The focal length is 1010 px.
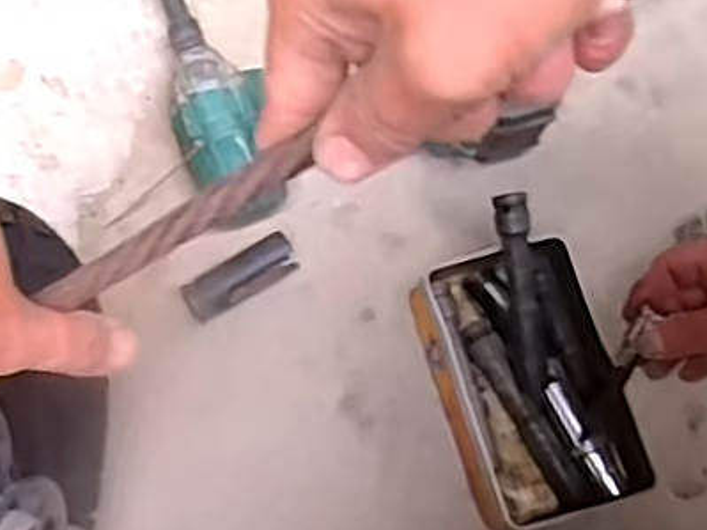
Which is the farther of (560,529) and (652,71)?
(652,71)

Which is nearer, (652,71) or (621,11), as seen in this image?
(621,11)

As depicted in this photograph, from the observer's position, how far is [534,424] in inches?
25.92

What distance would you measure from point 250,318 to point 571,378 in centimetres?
21.2

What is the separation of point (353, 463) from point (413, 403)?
0.183 ft

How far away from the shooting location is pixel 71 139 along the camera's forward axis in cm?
68.5

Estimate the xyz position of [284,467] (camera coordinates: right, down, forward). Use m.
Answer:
(-0.046, 0.131, 0.650)

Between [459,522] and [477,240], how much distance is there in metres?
0.19

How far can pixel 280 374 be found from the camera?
2.167 ft

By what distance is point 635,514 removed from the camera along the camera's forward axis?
66.9 cm

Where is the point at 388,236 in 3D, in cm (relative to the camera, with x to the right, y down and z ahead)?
(2.3, -1.9, 70.6)

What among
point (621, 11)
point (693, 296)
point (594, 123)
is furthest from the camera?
point (594, 123)

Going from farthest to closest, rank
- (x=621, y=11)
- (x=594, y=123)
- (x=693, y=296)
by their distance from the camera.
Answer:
(x=594, y=123), (x=693, y=296), (x=621, y=11)

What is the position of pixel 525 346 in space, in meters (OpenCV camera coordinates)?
(0.106, 0.051, 0.648)

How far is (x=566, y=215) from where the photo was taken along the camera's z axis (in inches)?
28.33

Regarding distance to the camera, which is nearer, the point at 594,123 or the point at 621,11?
the point at 621,11

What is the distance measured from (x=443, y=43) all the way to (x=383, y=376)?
46.8 cm

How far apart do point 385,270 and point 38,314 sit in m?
0.40

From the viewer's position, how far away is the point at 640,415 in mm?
685

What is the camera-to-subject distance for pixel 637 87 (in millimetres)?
750

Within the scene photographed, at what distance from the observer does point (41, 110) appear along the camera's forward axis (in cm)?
68.7

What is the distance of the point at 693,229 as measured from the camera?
701 mm

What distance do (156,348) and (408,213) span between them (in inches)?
7.86
